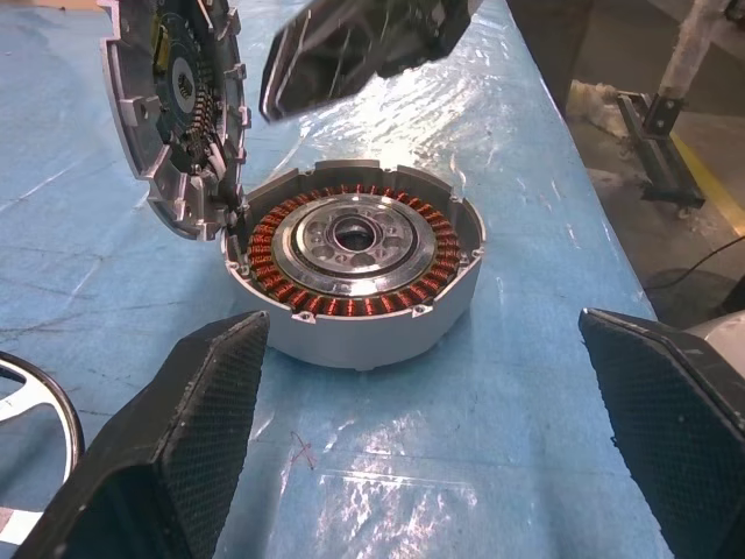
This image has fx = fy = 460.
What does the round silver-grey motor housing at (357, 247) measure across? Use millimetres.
87
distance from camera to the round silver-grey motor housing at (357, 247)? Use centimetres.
16.8
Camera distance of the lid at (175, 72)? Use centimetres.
12.8
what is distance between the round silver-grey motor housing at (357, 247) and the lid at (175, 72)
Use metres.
0.080
